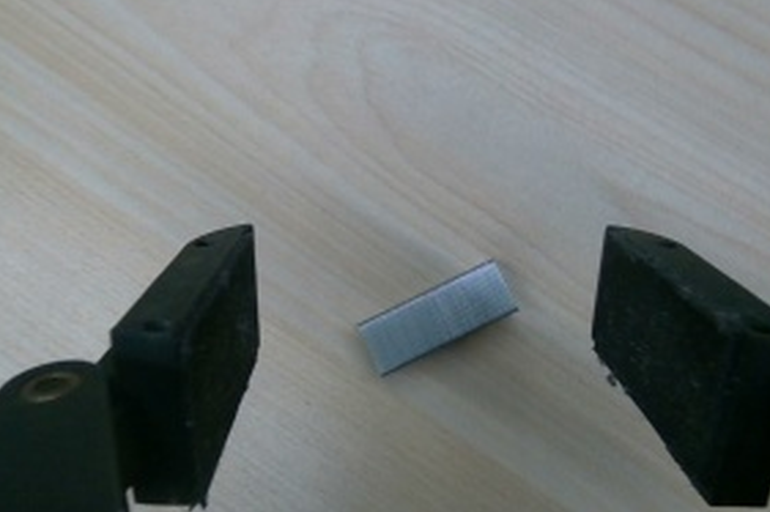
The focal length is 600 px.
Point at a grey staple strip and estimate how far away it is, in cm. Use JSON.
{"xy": [469, 302], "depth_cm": 13.2}
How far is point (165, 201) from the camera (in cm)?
15.0
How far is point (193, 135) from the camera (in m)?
0.152
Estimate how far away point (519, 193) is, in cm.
14.5
